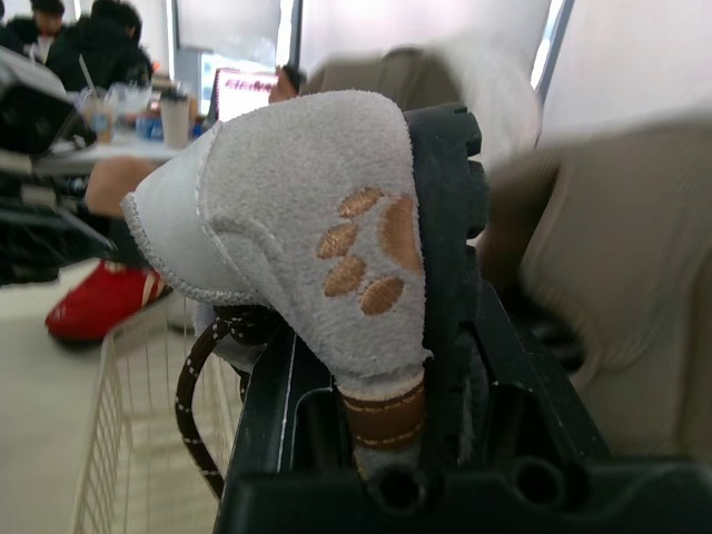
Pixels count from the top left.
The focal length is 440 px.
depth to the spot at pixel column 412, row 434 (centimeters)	6.1
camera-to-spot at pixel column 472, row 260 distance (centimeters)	6.6
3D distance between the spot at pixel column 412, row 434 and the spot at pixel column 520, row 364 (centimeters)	1.9
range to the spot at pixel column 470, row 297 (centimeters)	6.5
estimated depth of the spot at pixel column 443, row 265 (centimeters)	6.3
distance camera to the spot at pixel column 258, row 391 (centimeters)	6.4
